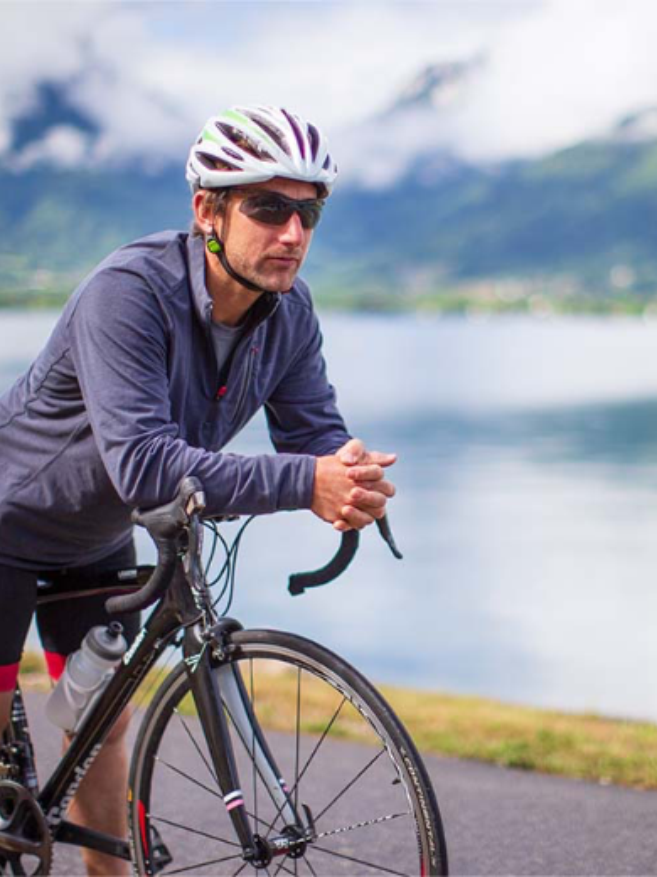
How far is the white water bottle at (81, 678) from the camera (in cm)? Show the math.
Edge pixels: (120, 625), (52, 724)
Actual span ≈ 27.2 cm
Apparent span = √((120 - 52)² + (724 - 625)²) = 120 px
Focal length ≈ 1340 px
Distance from the camera = focal length · actual span / apparent span = 1340 · 27.2 / 120 = 303.7 cm
